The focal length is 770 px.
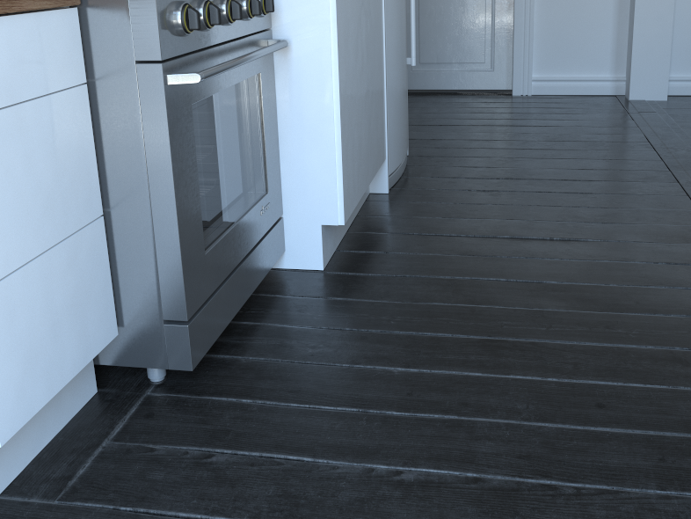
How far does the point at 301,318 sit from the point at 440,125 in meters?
2.39

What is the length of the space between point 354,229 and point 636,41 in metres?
2.79

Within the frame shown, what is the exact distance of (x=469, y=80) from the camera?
5.03m

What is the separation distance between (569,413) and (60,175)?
1.08m

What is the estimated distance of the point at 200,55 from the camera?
1611mm

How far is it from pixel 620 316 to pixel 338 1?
1.10 meters

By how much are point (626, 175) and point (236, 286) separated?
75.2 inches

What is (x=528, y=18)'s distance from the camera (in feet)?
15.5

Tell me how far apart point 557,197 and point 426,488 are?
1747 millimetres

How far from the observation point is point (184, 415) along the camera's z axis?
5.35ft

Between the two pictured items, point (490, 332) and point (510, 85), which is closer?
point (490, 332)

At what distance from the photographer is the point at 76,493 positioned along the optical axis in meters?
1.42

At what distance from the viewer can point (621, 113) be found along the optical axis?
4280 mm

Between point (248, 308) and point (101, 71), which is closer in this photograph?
point (101, 71)

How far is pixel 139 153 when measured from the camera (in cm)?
152

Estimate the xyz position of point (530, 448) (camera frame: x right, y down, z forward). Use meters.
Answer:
(0.35, 0.35, 1.48)

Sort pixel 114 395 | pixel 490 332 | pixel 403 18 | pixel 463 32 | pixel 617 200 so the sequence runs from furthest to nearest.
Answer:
pixel 463 32 > pixel 403 18 > pixel 617 200 > pixel 490 332 > pixel 114 395

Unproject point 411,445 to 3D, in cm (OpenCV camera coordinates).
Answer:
(13, 35, 150)

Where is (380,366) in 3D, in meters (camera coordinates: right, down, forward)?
(0.08, 0.24, 1.78)

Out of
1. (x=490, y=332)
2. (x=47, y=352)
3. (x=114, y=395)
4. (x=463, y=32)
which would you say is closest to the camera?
(x=47, y=352)

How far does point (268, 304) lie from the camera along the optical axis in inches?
83.1

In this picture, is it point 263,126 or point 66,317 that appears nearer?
point 66,317

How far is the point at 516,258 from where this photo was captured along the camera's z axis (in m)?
2.34
